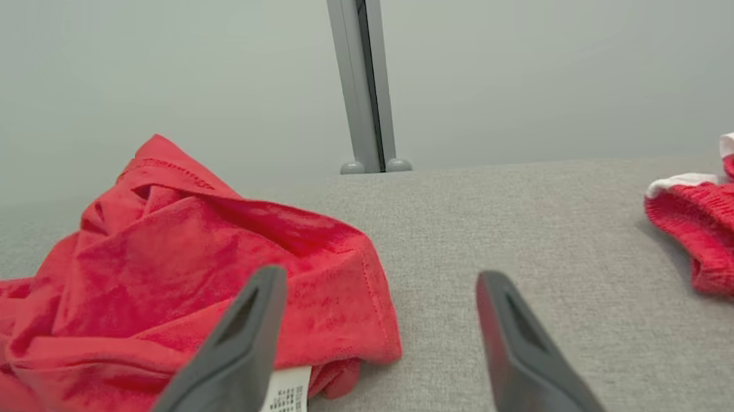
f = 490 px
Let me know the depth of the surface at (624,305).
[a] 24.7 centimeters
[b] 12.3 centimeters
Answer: [a] 24.7 centimeters
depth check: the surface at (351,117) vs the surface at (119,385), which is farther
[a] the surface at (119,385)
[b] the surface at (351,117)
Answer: [b] the surface at (351,117)
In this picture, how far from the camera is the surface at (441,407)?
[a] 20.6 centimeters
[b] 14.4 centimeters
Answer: [a] 20.6 centimeters
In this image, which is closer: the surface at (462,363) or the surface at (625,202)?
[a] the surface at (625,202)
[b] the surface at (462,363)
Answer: [b] the surface at (462,363)
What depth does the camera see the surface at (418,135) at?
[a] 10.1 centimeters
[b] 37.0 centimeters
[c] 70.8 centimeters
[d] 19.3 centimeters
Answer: [c] 70.8 centimeters
